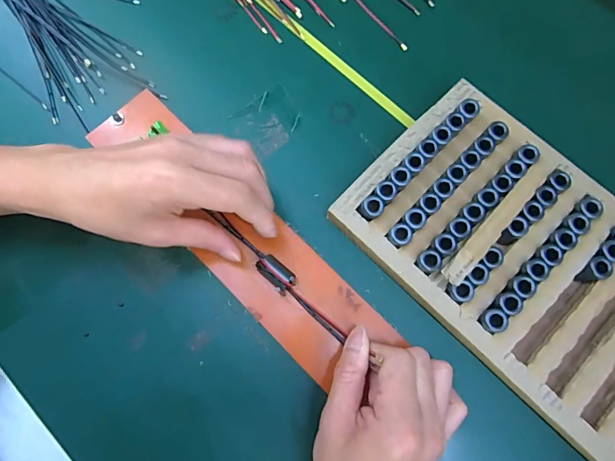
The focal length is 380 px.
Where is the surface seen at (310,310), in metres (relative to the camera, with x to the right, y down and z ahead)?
(0.002, 0.062, 0.296)

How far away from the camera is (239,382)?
1.005 feet

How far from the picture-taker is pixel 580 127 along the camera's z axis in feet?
1.46

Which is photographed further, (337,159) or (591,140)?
(591,140)

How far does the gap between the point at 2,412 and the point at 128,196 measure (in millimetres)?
275

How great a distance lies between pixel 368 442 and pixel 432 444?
41 millimetres

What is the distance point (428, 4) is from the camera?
39.2 cm

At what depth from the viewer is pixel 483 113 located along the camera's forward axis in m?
0.34

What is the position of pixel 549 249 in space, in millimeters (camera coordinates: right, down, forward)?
(188, 15, 297)

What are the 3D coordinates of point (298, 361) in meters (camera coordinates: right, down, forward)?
(-0.007, 0.103, 0.300)

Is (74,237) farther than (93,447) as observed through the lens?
Yes

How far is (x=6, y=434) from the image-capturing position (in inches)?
13.52

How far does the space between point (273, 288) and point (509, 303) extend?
18.2 cm

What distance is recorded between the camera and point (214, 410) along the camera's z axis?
305 millimetres

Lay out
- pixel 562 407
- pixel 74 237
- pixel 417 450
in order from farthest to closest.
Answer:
pixel 74 237 > pixel 562 407 > pixel 417 450

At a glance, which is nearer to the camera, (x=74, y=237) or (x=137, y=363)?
(x=137, y=363)

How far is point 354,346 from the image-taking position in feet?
0.88

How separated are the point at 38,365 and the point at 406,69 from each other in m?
0.42

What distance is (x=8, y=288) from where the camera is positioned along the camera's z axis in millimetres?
325

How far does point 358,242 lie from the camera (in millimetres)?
313

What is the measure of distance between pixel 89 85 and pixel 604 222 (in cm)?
47.3

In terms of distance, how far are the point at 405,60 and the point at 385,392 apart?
312mm

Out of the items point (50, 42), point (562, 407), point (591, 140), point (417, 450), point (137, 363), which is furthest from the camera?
point (591, 140)
